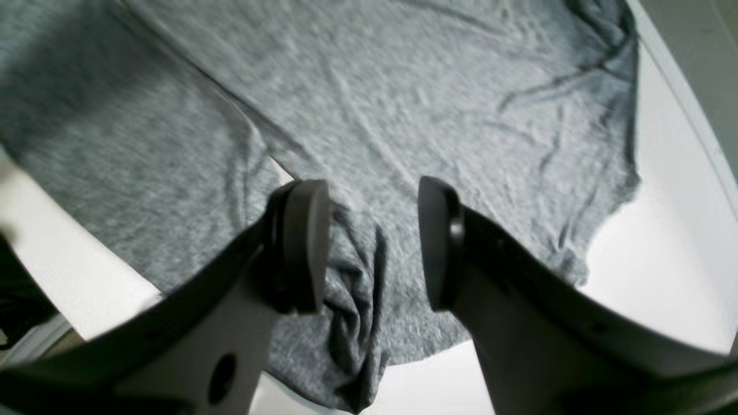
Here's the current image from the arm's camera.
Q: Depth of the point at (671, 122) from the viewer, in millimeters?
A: 466 mm
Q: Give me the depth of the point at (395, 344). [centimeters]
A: 26.6 cm
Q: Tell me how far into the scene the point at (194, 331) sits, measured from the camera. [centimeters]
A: 5.7 cm
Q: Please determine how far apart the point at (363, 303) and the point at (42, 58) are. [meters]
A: 0.287 m
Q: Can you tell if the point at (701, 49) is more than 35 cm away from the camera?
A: Yes
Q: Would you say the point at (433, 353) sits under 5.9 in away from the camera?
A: No
